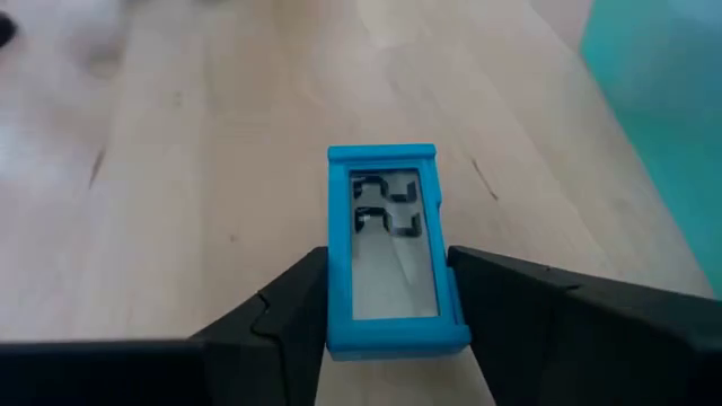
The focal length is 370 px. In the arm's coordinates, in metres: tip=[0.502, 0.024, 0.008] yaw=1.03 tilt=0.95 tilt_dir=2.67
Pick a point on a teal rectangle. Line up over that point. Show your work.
Teal rectangle: at (384, 245)
Where the gripper would land: (395, 264)
Offset right in the picture ≈ -0.003 m
Offset up in the picture ≈ 0.003 m
Picture right, in the arm's axes = (cos(yaw), sin(yaw)) = (cos(1.03), sin(1.03)) = (0.515, 0.857)
Picture up, in the arm's axes = (-sin(yaw), cos(yaw)) = (-0.857, 0.515)
Move = offset right × picture right + offset up × picture up = -0.003 × (0.515, 0.857) + 0.003 × (-0.857, 0.515) = (-0.004, -0.001) m
Goal = tip + move = (0.502, 0.024) + (-0.004, -0.001) = (0.498, 0.023) m
Length of the move = √((-0.004)² + (-0.001)²) = 0.004 m
Lined up already (within 0.02 m)? 0.004 < 0.02, so yes
